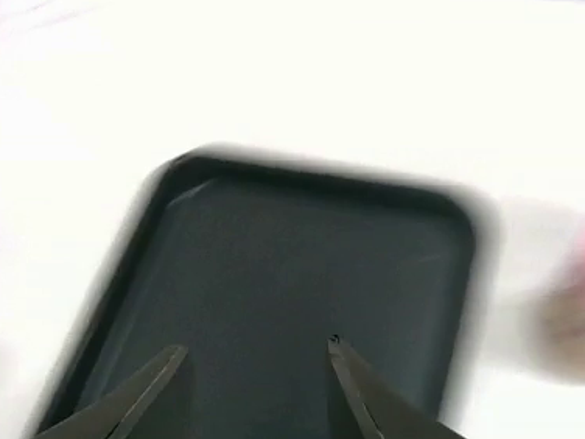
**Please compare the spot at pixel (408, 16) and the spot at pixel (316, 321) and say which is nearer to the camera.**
The spot at pixel (316, 321)

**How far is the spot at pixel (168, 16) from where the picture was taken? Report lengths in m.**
Roughly 0.578 m

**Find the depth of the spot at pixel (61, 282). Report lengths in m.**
Roughly 0.444 m

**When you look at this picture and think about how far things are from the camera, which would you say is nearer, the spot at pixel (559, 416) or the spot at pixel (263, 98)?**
The spot at pixel (559, 416)

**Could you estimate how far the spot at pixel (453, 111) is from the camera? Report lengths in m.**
Roughly 0.460 m

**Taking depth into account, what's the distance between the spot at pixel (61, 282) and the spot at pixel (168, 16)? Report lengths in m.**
Roughly 0.274 m

